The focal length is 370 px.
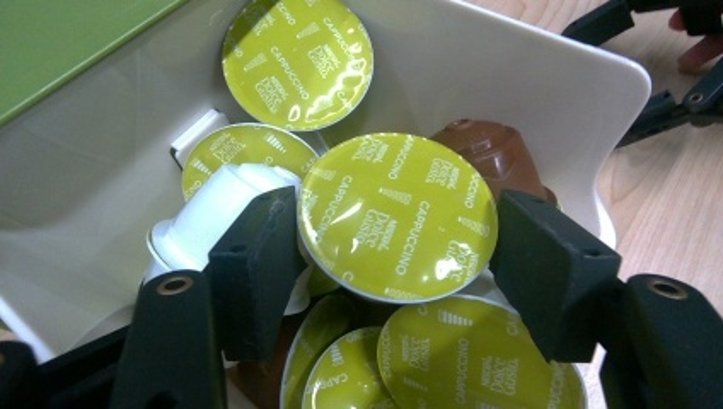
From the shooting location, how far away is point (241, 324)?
72mm

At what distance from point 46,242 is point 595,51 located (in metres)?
0.163

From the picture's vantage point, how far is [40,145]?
9.6cm

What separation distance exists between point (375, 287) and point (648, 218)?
0.193 meters

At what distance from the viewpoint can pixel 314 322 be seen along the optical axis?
0.396 ft

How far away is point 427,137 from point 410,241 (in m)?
0.088

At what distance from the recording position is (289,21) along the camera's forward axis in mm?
132

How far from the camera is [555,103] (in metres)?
0.116

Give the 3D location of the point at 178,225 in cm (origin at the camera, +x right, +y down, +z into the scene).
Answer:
(-5.2, 0.6, 10.4)

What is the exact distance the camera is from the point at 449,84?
0.134 metres

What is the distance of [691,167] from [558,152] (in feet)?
0.491

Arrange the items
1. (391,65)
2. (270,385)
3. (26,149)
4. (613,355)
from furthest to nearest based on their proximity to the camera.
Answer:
1. (391,65)
2. (270,385)
3. (26,149)
4. (613,355)

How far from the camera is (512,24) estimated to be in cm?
10.8

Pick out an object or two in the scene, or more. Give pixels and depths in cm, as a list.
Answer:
- brown capsule [495,154]: 11.8 cm
- white capsule [208,218]: 10.3 cm
- white tray [546,77]: 11.2 cm

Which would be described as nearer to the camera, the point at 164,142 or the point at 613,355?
the point at 613,355

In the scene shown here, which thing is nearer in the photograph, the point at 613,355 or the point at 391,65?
the point at 613,355

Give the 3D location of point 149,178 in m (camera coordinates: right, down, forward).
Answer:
(-0.076, -0.010, 0.132)

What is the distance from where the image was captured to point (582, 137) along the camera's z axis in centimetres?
11.9
